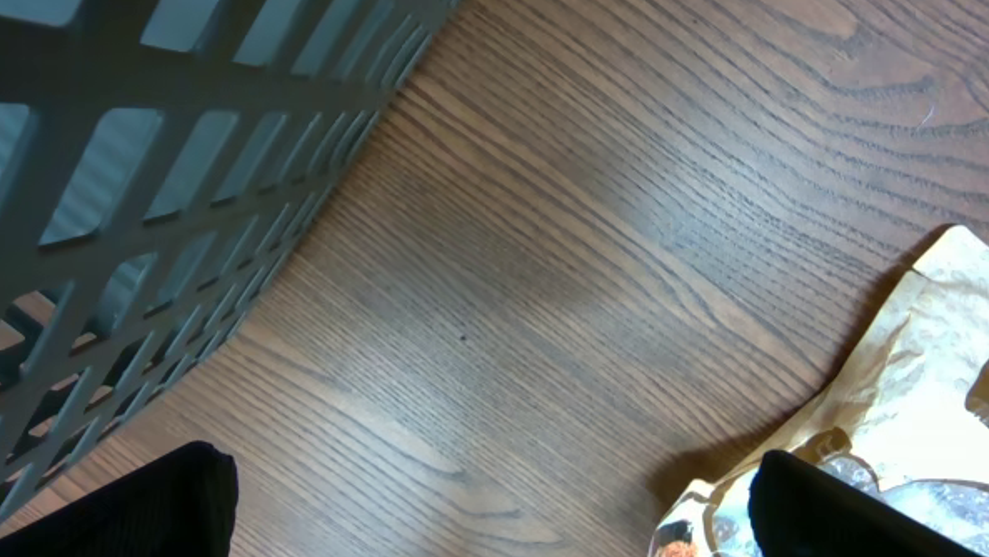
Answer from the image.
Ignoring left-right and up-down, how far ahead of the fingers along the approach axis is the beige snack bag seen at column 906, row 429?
110 mm.
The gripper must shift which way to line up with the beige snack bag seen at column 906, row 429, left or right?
Right.
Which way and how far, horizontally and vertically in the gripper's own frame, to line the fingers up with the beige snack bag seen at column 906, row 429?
Right 182 mm, down 86 mm.
